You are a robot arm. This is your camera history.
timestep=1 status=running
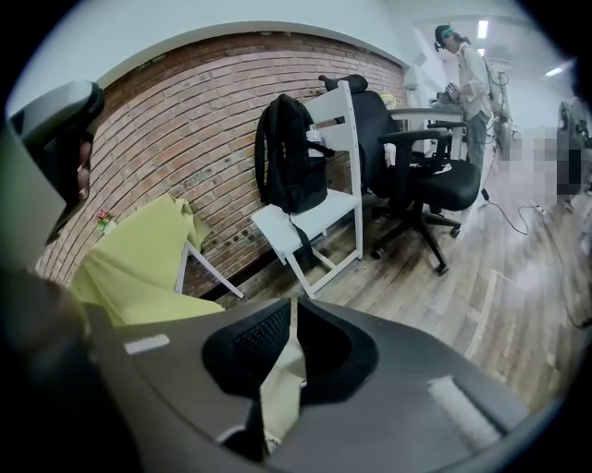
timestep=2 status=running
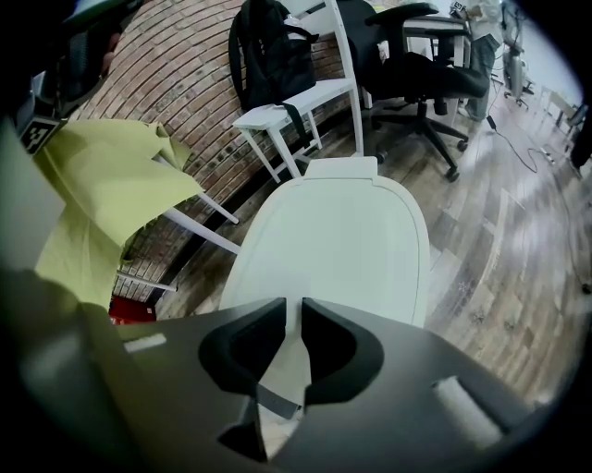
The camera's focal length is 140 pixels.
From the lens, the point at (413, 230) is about 4.6 inches away.
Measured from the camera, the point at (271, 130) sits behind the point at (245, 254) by 7.0 inches.
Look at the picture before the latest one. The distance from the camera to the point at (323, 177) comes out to 21.0 inches.
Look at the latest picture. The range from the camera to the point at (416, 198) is 19.1 inches.
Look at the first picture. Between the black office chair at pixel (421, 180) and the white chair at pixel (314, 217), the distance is 18.1 inches.
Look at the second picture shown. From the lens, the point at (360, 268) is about 4.9 inches away.
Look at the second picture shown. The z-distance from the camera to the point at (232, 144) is 25.6 inches.
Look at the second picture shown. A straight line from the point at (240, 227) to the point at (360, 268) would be 31.3 inches long.
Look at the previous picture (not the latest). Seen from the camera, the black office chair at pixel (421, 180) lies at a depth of 16.7 inches.
